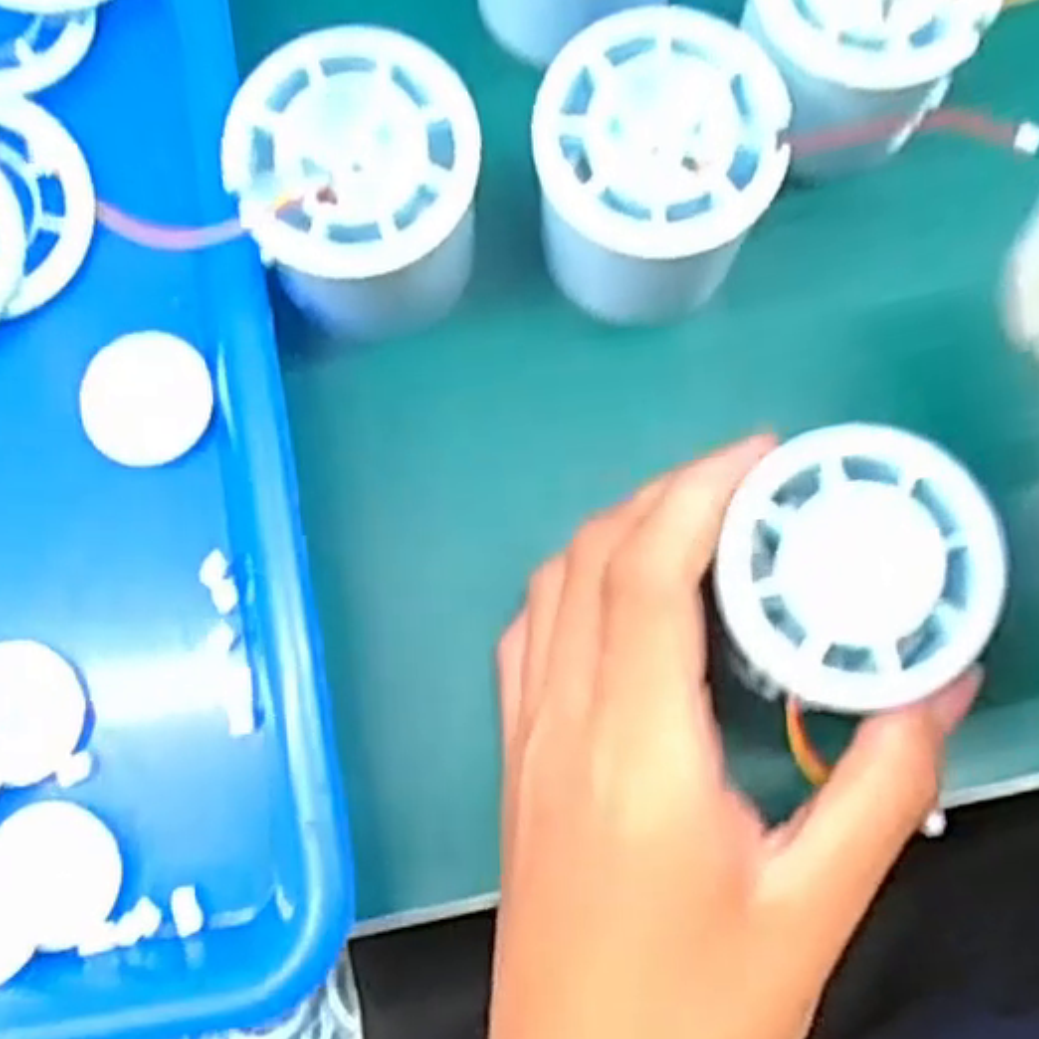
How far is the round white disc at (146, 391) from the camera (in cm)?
30.8
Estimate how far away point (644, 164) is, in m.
0.281
